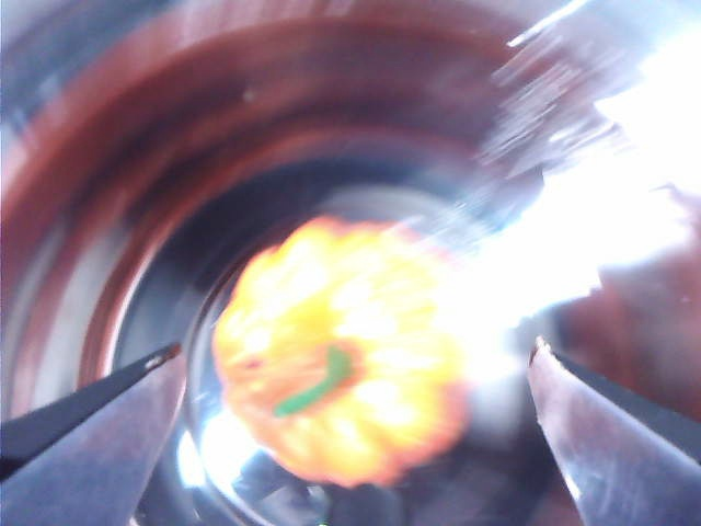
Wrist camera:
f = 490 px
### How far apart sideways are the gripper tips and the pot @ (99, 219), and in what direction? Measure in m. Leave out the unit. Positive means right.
-0.09

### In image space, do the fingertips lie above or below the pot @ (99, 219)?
Below

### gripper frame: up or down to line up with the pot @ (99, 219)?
up

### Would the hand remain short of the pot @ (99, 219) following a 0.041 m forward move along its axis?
Yes

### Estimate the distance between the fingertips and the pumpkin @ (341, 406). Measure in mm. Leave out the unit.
14

